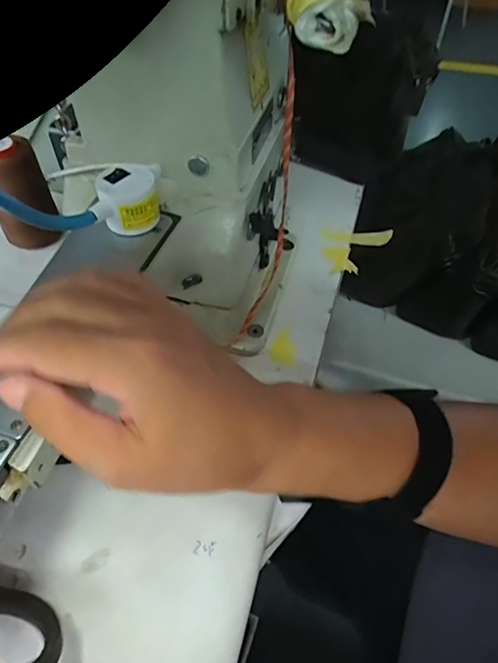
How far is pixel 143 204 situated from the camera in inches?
11.35

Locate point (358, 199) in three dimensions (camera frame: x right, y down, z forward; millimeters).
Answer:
(135, -162, 572)

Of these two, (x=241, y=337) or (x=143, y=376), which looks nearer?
(x=143, y=376)

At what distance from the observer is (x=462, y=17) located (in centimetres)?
203.2

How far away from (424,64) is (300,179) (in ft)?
0.582

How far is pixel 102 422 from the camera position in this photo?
0.205 meters

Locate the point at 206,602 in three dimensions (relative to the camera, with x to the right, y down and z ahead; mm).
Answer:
(-27, 170, 303)

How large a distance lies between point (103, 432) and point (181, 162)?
0.195m

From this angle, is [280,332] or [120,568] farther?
[280,332]

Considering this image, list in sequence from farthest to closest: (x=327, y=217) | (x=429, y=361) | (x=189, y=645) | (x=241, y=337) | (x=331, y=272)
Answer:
1. (x=429, y=361)
2. (x=327, y=217)
3. (x=331, y=272)
4. (x=241, y=337)
5. (x=189, y=645)

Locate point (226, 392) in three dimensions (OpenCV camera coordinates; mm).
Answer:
(-10, 28, 214)

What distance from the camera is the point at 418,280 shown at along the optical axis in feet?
2.020

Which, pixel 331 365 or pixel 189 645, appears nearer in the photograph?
pixel 189 645

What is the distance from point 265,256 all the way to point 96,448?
28.3cm

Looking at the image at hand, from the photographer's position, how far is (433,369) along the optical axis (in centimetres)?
67.0

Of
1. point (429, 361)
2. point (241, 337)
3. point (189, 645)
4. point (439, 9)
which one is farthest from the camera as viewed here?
point (439, 9)

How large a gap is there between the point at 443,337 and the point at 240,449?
22.16 inches

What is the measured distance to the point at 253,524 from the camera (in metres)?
0.324

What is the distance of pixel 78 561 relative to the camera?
0.315 meters

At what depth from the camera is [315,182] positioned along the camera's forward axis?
1.885 feet

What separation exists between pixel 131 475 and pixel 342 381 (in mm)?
514

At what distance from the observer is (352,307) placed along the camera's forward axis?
718 millimetres

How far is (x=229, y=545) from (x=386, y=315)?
0.484 m
